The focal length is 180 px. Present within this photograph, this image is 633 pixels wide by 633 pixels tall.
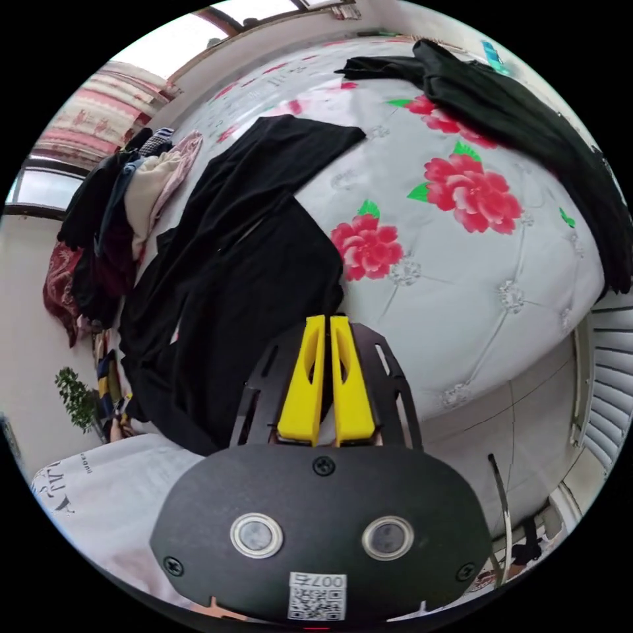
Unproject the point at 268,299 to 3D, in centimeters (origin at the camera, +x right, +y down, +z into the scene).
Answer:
(-6.2, -2.9, 23.7)

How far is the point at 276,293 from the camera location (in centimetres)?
23.2

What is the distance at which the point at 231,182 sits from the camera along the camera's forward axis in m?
0.256

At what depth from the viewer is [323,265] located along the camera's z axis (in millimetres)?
211

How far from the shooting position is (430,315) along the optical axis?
0.167m

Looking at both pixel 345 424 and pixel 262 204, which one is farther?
pixel 262 204

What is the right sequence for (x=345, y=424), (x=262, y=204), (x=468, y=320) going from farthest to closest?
(x=262, y=204) > (x=468, y=320) > (x=345, y=424)

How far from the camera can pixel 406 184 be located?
17.7 cm

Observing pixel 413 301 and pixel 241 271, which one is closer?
pixel 413 301

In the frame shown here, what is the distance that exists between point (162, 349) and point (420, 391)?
1.586ft

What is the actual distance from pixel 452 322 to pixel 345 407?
159mm

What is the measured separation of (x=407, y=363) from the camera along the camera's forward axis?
0.174 meters

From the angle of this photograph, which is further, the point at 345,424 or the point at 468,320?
the point at 468,320

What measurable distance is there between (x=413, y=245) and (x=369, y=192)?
9.0 centimetres

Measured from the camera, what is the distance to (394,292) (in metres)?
0.182

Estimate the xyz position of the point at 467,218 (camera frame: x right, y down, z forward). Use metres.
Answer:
(0.175, -0.119, 0.151)

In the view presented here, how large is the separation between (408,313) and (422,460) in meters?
0.156

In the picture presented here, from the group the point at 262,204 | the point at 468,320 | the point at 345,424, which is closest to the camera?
the point at 345,424

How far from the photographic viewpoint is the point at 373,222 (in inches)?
7.58

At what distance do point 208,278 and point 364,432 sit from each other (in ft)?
1.013

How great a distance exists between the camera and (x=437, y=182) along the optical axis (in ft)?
0.532

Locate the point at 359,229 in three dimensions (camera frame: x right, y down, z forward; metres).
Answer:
(0.051, -0.109, 0.198)

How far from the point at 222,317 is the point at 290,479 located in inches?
10.61
